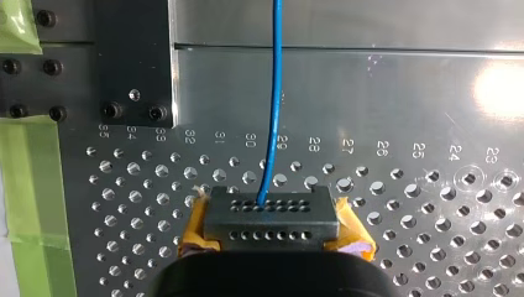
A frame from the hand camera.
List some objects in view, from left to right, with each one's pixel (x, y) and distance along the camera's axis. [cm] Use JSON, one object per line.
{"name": "black screw", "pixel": [9, 66], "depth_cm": 24.7}
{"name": "green tape", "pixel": [17, 27], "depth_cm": 23.8}
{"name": "black screw", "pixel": [19, 110], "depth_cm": 25.0}
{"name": "green tape", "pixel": [30, 160], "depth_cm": 26.4}
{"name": "black screw", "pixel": [45, 17], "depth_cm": 23.5}
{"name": "black screw", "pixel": [53, 67], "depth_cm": 24.1}
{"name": "black screw", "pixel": [58, 114], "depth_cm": 25.0}
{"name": "black screw", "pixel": [111, 110], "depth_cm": 23.9}
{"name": "black metal bracket", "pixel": [132, 37], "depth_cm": 22.6}
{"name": "black screw", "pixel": [156, 113], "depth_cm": 23.3}

